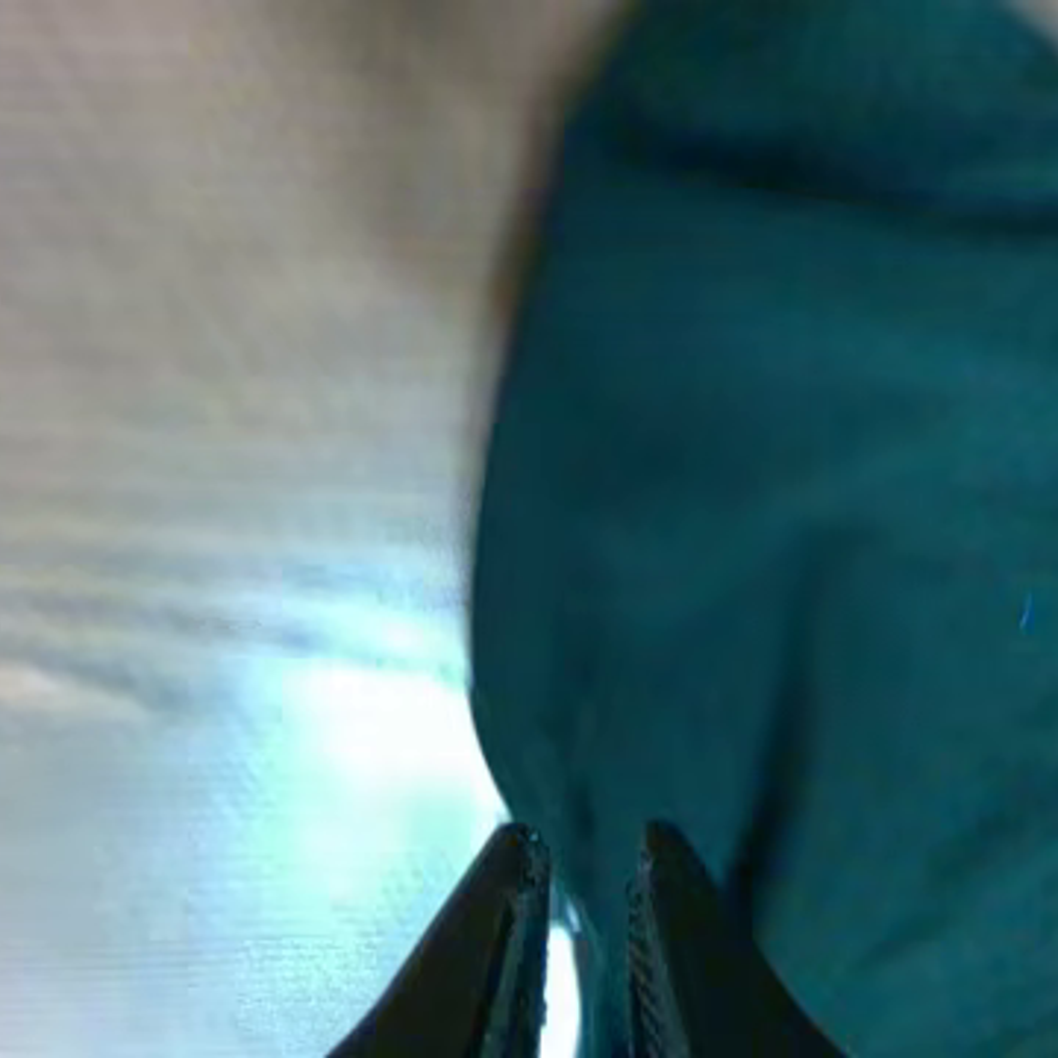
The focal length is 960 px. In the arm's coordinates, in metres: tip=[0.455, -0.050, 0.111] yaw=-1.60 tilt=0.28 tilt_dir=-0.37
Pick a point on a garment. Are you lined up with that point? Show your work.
Garment: pixel (991, 583)
Going straight down, the gripper lands at: (516, 578)
Gap right in the image: about 0.112 m
Gap up in the image: about -0.003 m
Image right, in the arm's axes = (cos(yaw), sin(yaw)) = (cos(-1.60), sin(-1.60)) = (-0.029, -1.000)
Image up, in the arm's axes = (-sin(yaw), cos(yaw)) = (1.000, -0.029)
Move = gap right * image right + gap up * image up = 0.112 * (-0.029, -1.000) + (-0.003) * (1.000, -0.029) = (-0.006, -0.112) m
Target = tip + move = (0.455, -0.050) + (-0.006, -0.112) = (0.449, -0.162) m
Distance to move = sqrt((-0.006)^2 + (-0.112)^2) = 0.112 m
Lined up (within 0.02 m)? 0.112 >= 0.02, so no
